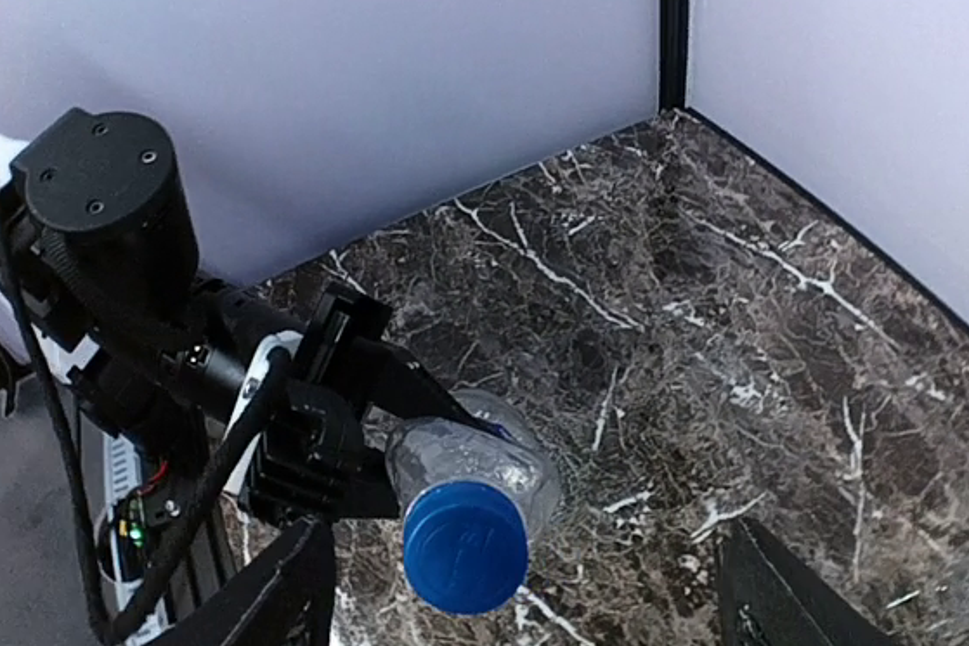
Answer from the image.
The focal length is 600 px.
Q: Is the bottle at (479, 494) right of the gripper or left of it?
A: left
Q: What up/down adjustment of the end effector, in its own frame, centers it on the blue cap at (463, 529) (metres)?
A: down 0.022
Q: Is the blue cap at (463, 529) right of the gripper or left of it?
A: left
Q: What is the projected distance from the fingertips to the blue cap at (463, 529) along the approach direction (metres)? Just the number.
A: 0.023
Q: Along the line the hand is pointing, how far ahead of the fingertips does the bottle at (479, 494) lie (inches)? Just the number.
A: 1.3
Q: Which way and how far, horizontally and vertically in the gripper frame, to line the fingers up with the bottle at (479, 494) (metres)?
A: left 0.011, down 0.020
